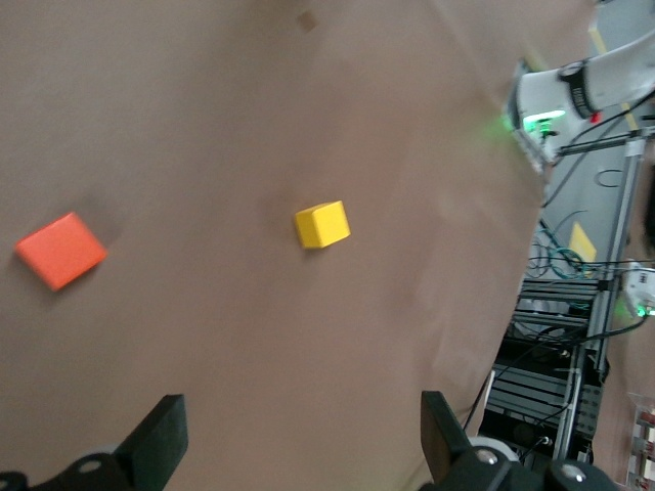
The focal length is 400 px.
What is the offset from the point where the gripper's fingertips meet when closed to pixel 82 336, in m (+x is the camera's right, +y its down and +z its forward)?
(-0.242, 0.025, 0.235)

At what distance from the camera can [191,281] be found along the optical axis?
18.51 inches

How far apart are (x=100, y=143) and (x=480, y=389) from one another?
817mm

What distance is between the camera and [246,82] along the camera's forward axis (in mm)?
522

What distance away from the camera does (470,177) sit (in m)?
0.839

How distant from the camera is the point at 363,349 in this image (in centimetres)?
63.6

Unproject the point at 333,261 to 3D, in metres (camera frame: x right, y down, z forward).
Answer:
(0.004, 0.017, 0.603)

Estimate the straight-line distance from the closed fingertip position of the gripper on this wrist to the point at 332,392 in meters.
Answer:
0.457

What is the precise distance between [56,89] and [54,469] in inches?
14.69

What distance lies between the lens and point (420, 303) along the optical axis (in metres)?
0.728

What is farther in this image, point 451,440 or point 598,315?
point 598,315

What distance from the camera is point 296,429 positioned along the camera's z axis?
1.816ft

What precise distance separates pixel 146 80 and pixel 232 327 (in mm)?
307

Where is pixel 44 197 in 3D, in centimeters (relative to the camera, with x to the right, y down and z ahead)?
(-27.9, -5.1, 38.3)

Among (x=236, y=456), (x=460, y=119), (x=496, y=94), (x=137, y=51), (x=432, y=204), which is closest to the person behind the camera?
(x=137, y=51)

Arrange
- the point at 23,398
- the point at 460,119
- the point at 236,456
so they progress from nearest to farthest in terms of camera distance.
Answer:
the point at 23,398 < the point at 236,456 < the point at 460,119

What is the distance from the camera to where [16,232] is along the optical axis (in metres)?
0.369

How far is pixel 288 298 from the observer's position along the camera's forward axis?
21.72 inches

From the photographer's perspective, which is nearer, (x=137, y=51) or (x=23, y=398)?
(x=23, y=398)

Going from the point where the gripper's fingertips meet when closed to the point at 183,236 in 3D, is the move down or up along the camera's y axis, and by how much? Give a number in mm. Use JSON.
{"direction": "up", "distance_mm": 78}

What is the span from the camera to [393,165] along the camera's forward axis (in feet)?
2.273

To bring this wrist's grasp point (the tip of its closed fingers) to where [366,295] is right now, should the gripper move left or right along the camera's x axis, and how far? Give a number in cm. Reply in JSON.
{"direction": "right", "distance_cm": 6.9}

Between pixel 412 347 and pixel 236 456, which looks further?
pixel 412 347

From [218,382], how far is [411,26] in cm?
69.4

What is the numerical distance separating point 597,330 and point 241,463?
4.256 ft

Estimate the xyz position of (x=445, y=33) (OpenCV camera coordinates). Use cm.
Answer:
(23.4, -44.1, 80.0)

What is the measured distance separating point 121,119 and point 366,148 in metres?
0.367
